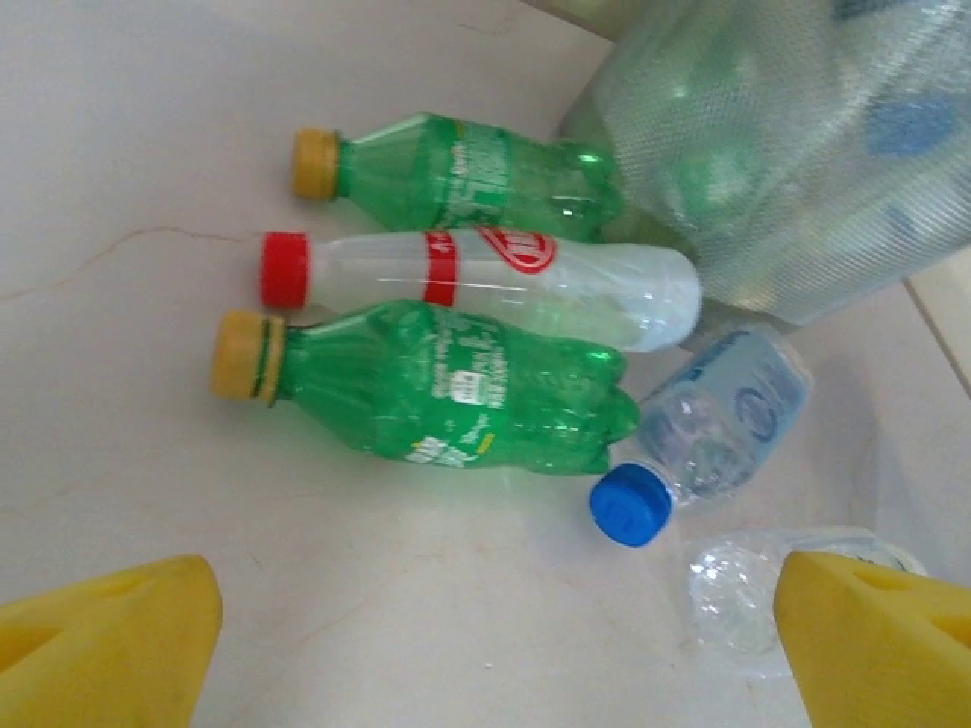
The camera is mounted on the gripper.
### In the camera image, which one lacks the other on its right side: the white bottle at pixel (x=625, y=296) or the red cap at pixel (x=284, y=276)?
the white bottle

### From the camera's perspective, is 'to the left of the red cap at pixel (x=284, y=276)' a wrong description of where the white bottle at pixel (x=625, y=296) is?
yes

